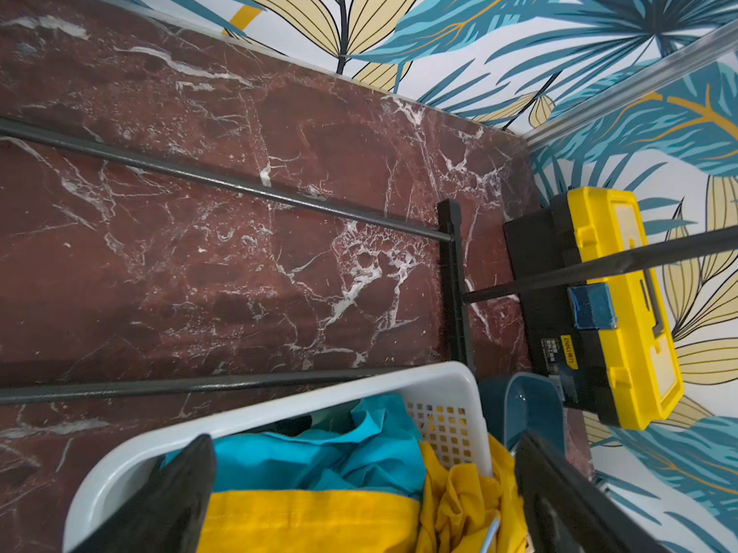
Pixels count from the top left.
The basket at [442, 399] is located 31.9 centimetres from the end effector's fingertips.
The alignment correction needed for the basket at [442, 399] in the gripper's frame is 9.0 centimetres right and 22.2 centimetres down.
